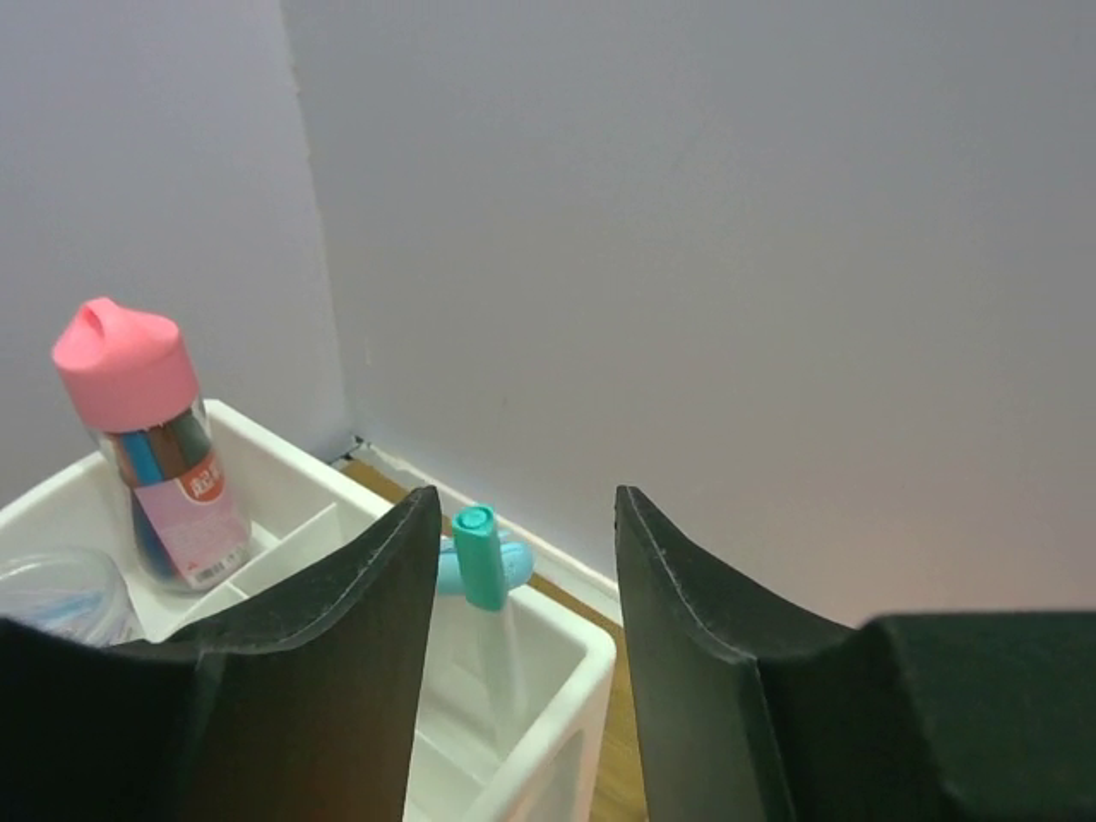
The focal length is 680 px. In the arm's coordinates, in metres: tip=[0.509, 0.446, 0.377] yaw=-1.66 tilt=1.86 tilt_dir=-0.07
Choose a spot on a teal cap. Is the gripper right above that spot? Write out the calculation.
Teal cap: at (485, 560)
Going straight down, the gripper lands at: (513, 732)
Offset right in the picture ≈ -0.011 m
Offset up in the picture ≈ 0.032 m
Picture right, in the arm's axes = (cos(yaw), sin(yaw)) = (cos(-1.66), sin(-1.66)) = (-0.089, -0.996)
Picture up, in the arm's axes = (-sin(yaw), cos(yaw)) = (0.996, -0.089)
Move = offset right × picture right + offset up × picture up = -0.011 × (-0.089, -0.996) + 0.032 × (0.996, -0.089) = (0.033, 0.008) m
Target = tip + move = (0.509, 0.446) + (0.033, 0.008) = (0.542, 0.454) m
Distance to move = √(0.033² + 0.008²) = 0.034 m
Lined up (within 0.02 m)? 0.034 ≥ 0.02, so no
